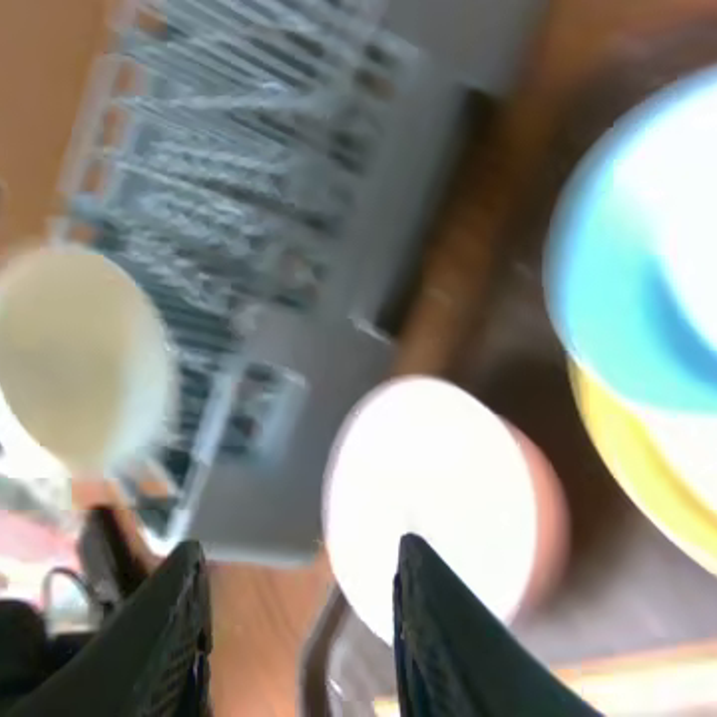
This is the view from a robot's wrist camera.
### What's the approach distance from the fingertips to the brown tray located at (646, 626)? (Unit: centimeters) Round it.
11 cm.

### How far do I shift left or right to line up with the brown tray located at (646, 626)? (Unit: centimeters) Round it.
Right 14 cm.

